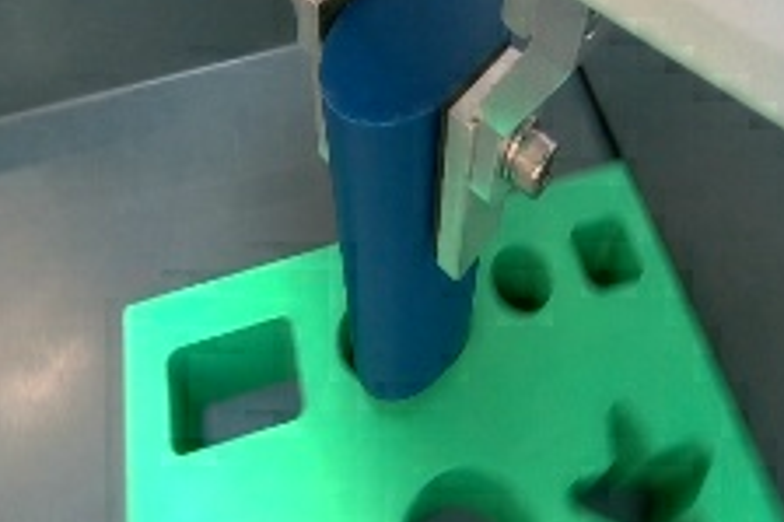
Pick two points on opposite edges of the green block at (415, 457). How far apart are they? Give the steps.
Actual size ≈ 24.0 cm
Endpoints: (127, 457), (754, 457)
Size in pixels = 754 - 127 = 627 px
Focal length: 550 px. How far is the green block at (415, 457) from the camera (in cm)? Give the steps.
Distance = focal length * actual size / size in pixels = 550 * 24.0 / 627 = 21.1 cm
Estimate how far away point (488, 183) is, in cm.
11.4
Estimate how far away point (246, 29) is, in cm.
34.6
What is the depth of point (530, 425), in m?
0.212
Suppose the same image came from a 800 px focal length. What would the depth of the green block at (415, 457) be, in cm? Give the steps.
Distance = focal length * actual size / size in pixels = 800 * 24.0 / 627 = 30.6 cm
